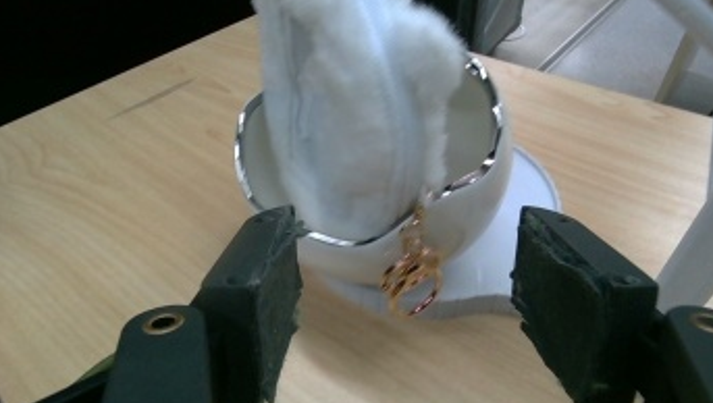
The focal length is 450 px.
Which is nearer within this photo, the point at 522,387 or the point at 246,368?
the point at 246,368

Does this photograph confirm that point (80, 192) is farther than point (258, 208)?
Yes

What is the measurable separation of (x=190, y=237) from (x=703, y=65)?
6.640 feet

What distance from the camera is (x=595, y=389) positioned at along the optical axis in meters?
0.07

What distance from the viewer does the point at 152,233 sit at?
29.7 cm

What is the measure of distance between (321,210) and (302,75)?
0.198 feet

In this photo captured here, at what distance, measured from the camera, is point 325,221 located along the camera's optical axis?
7.62 inches

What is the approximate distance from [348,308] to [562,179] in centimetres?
17.8

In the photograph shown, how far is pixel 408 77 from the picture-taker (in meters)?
0.14

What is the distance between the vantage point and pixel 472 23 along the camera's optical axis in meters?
1.46

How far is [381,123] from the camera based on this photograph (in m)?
0.15

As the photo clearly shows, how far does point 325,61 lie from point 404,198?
56 mm

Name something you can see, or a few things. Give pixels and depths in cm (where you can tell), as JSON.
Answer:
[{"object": "white furry pouch", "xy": [352, 92], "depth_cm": 14.6}, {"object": "gold ring charm", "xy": [410, 273]}]

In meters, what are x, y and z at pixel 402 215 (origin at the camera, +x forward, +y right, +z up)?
(0.174, 0.018, -0.005)

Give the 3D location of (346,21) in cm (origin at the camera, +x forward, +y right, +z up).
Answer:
(14.2, -0.3, 5.6)

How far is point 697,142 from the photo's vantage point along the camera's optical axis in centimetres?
33.3

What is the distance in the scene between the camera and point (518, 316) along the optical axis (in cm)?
23.3

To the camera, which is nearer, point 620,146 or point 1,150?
point 620,146
